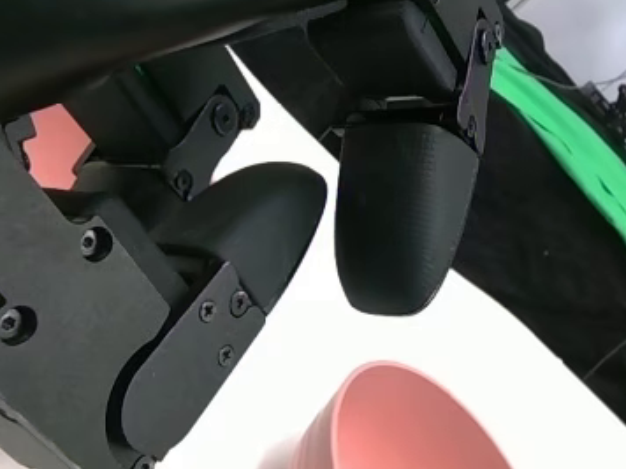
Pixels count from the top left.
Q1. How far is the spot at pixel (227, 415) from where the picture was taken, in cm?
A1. Depth: 29.0 cm.

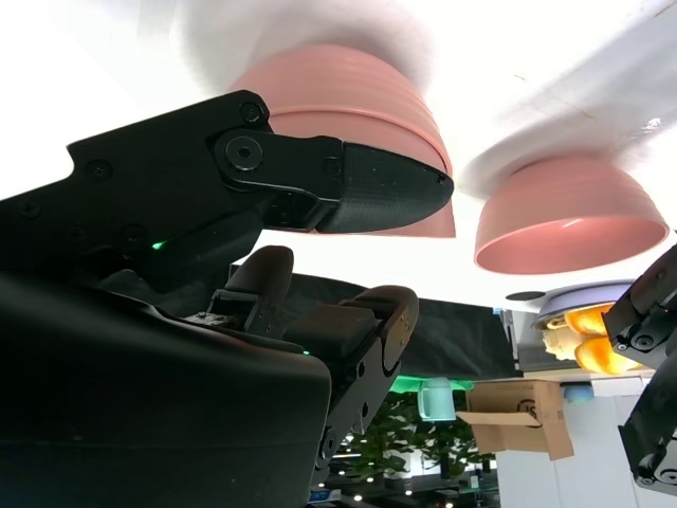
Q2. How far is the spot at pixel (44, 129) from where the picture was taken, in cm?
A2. Depth: 24.5 cm.

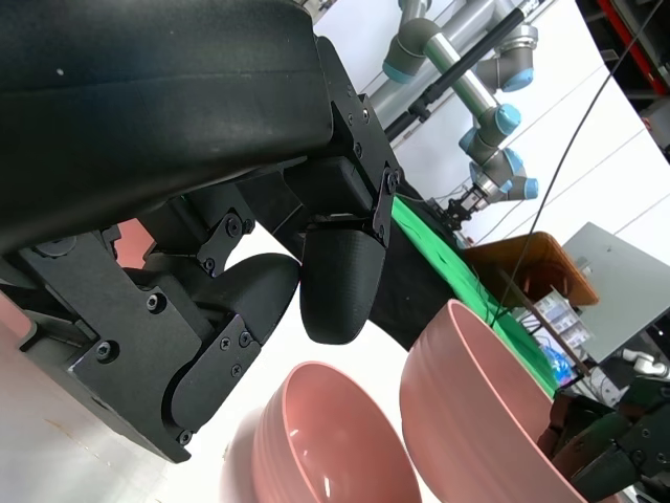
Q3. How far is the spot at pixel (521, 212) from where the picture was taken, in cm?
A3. Depth: 188.8 cm.

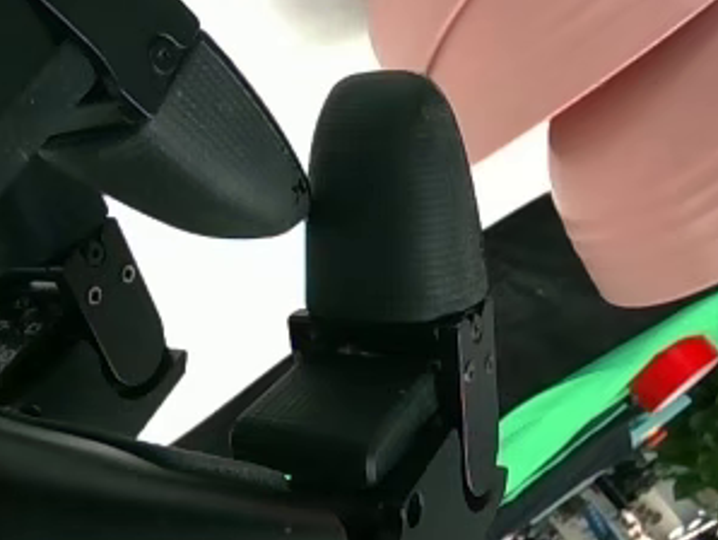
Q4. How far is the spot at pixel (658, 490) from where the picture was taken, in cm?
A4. Depth: 422.9 cm.

